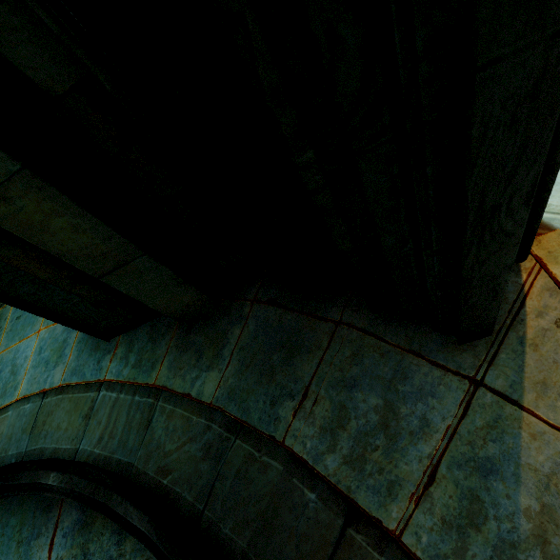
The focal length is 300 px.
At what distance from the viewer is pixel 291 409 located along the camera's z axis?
2112 mm

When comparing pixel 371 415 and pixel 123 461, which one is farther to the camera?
pixel 123 461

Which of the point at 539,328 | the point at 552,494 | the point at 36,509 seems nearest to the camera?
the point at 552,494

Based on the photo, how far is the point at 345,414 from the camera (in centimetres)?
194

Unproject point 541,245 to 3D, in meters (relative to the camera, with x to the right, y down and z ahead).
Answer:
(1.65, -0.21, 1.89)

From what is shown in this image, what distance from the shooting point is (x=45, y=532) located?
260cm

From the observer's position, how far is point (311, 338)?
7.59 feet

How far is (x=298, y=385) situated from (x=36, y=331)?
4020 mm

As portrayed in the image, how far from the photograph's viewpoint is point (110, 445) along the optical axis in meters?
2.67

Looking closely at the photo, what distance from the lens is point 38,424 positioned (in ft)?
10.6

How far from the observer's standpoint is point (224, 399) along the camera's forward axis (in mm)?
2391

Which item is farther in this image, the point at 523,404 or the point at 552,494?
the point at 523,404

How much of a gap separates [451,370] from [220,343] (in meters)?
1.80

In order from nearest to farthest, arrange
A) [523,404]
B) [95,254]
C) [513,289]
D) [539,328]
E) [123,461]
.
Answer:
[523,404] → [539,328] → [513,289] → [95,254] → [123,461]

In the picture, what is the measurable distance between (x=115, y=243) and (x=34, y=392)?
2.74m

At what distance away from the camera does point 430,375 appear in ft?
6.02

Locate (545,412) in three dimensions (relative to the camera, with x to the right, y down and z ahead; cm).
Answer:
(136, 69, 152)

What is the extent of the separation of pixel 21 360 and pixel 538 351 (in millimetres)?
5420

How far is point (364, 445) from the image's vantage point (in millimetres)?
1806

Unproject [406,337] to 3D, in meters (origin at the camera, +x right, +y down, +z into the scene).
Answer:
(0.84, 0.39, 2.01)

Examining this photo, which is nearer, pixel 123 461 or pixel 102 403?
pixel 123 461

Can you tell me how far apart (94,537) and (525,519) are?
9.64 ft

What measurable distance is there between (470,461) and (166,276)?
2322 millimetres
